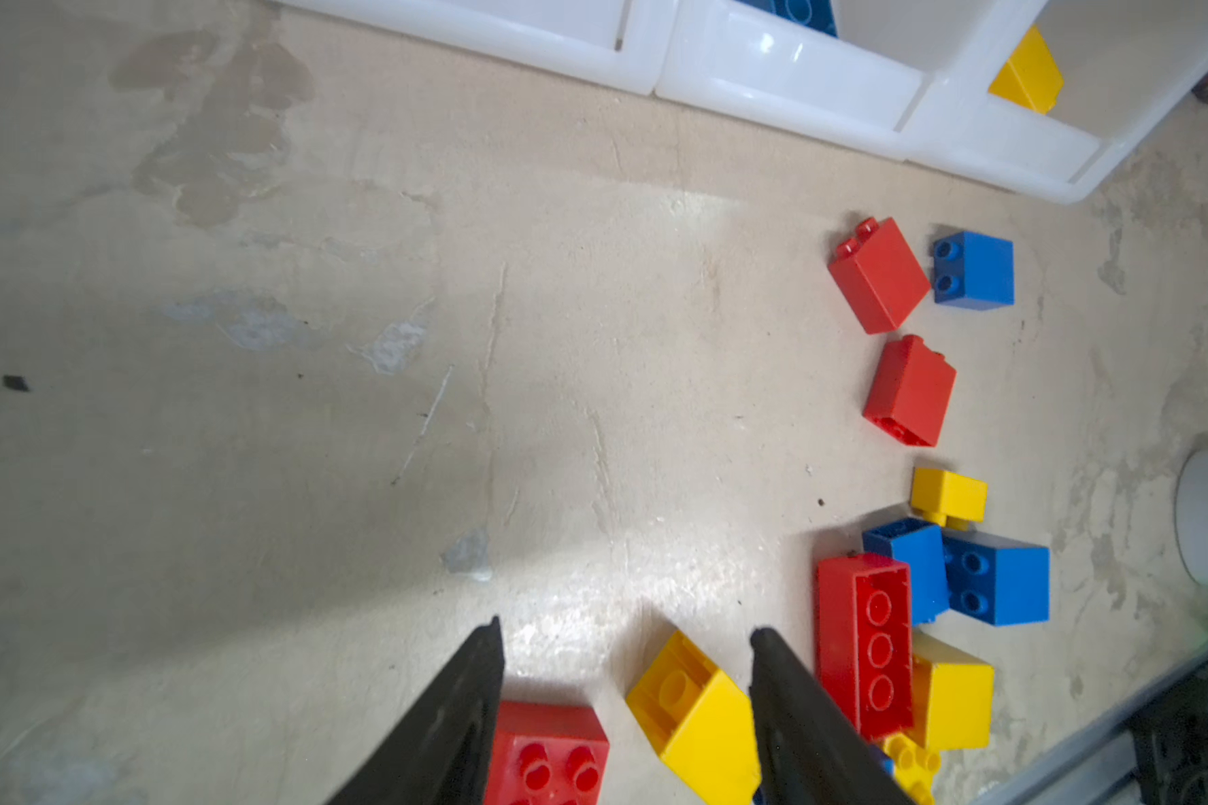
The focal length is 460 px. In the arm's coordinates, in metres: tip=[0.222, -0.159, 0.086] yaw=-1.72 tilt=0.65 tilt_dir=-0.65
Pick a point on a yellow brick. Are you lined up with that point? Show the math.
Yellow brick: pixel (952, 678)
Spot straight below the gripper: (550, 566)
Error right in the image ≈ 0.164 m
Error up in the image ≈ -0.050 m
Image right, in the arm's axes = (cos(yaw), sin(yaw)) = (cos(-1.72), sin(-1.72)) = (-0.149, -0.989)
Image up, in the arm's axes = (-sin(yaw), cos(yaw)) = (0.989, -0.149)
Move = error right × image right + error up × image up = 0.164 × (-0.149, -0.989) + (-0.050) × (0.989, -0.149) = (-0.074, -0.155) m
Target = tip + move = (0.222, -0.159) + (-0.074, -0.155) = (0.148, -0.314) m
Length of the move = √((-0.074)² + (-0.155)²) = 0.172 m
Lined up (within 0.02 m)? 0.172 ≥ 0.02, so no
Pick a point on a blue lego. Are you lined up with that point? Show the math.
Blue lego: pixel (970, 256)
Spot straight below the gripper: (550, 566)
Error right in the image ≈ 0.206 m
Error up in the image ≈ 0.128 m
Image right, in the arm's axes = (cos(yaw), sin(yaw)) = (cos(-1.72), sin(-1.72)) = (-0.149, -0.989)
Image up, in the arm's axes = (-sin(yaw), cos(yaw)) = (0.989, -0.149)
Move = error right × image right + error up × image up = 0.206 × (-0.149, -0.989) + 0.128 × (0.989, -0.149) = (0.096, -0.223) m
Target = tip + move = (0.222, -0.159) + (0.096, -0.223) = (0.318, -0.382) m
Length of the move = √(0.096² + (-0.223)²) = 0.243 m
Lined up (within 0.02 m)? 0.243 ≥ 0.02, so no
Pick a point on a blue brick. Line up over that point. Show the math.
Blue brick: pixel (907, 539)
Spot straight below the gripper: (550, 566)
Error right in the image ≈ 0.159 m
Error up in the image ≈ 0.001 m
Image right, in the arm's axes = (cos(yaw), sin(yaw)) = (cos(-1.72), sin(-1.72)) = (-0.149, -0.989)
Image up, in the arm's axes = (-sin(yaw), cos(yaw)) = (0.989, -0.149)
Move = error right × image right + error up × image up = 0.159 × (-0.149, -0.989) + 0.001 × (0.989, -0.149) = (-0.023, -0.157) m
Target = tip + move = (0.222, -0.159) + (-0.023, -0.157) = (0.199, -0.316) m
Length of the move = √((-0.023)² + (-0.157)²) = 0.159 m
Lined up to begin with (within 0.02 m)? 0.159 ≥ 0.02, so no
